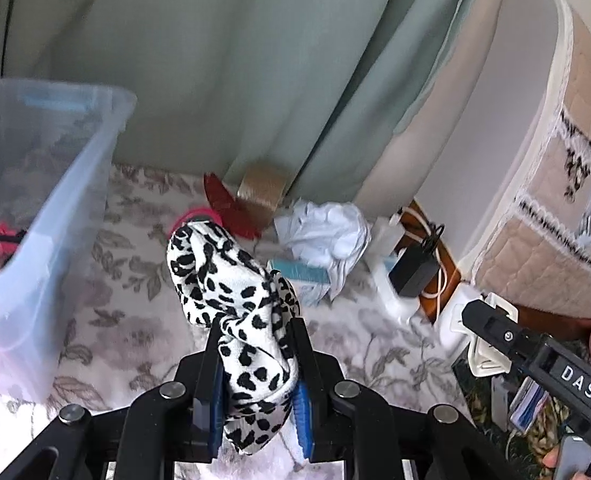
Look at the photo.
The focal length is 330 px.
distance from camera to the spot at <381, 336> ... 40.1 centimetres
depth diff the spot at <67, 267> - the spot at <512, 326> ... 6.4 centimetres
the spot at <240, 382> camera depth ... 8.6 centimetres
lens-to-spot at <498, 88> distance ... 39.2 centimetres
farther from viewpoint the spot at <159, 99> vs the spot at <460, 451> ... The spot at <159, 99>
